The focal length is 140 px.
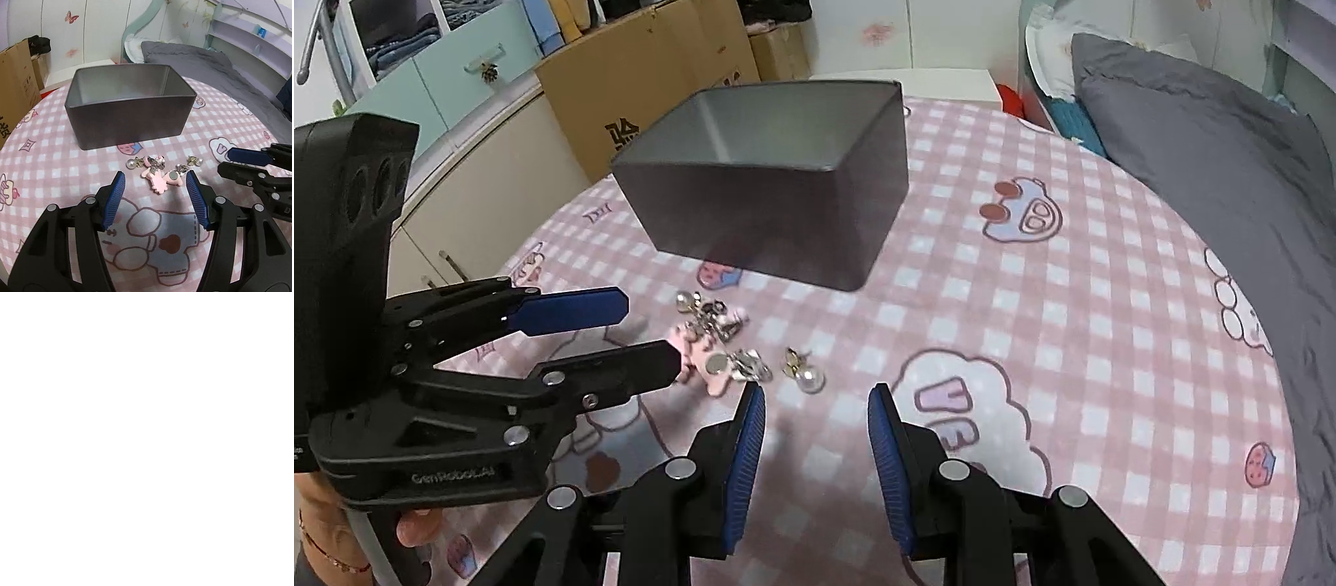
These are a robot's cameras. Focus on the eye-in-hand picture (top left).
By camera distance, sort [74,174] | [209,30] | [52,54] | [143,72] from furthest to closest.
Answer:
[209,30]
[52,54]
[143,72]
[74,174]

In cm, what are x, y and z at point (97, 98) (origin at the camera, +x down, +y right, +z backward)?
(-7.6, -8.1, -20.8)

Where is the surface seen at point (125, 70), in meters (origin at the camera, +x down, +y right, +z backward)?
(-0.110, -0.032, -0.183)

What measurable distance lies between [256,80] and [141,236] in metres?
1.710

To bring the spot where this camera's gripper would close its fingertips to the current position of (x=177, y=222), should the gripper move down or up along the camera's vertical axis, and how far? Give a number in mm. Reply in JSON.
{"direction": "down", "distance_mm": 50}

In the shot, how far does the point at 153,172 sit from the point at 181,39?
1719 millimetres

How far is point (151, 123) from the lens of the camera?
156 millimetres

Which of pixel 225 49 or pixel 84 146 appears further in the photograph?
pixel 225 49

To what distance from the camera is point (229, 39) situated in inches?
41.96

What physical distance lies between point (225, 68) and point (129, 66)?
1.333m

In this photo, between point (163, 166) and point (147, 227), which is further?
point (163, 166)

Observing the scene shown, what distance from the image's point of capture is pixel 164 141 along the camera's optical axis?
184mm

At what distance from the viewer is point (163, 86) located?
0.727 feet

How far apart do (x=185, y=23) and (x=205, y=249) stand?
5.954ft

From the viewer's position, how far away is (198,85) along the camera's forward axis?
306 mm

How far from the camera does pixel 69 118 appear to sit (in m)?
0.121

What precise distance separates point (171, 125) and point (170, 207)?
0.321 feet

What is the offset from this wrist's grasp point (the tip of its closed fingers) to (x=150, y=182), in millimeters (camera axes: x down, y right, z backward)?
(12, -4, -16)

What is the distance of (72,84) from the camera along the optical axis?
131 mm

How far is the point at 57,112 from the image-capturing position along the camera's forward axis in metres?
0.195

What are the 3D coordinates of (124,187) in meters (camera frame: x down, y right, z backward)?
(0.037, -0.020, -0.121)

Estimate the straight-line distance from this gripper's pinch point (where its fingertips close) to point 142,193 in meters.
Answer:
0.026

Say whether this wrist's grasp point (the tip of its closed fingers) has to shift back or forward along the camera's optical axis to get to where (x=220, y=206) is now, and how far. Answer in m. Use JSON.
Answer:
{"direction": "back", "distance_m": 0.065}

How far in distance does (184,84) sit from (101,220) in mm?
172

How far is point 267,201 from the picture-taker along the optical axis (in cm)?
6.9

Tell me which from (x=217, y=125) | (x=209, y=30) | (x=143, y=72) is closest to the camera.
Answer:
(x=143, y=72)

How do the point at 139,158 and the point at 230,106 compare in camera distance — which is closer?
the point at 139,158
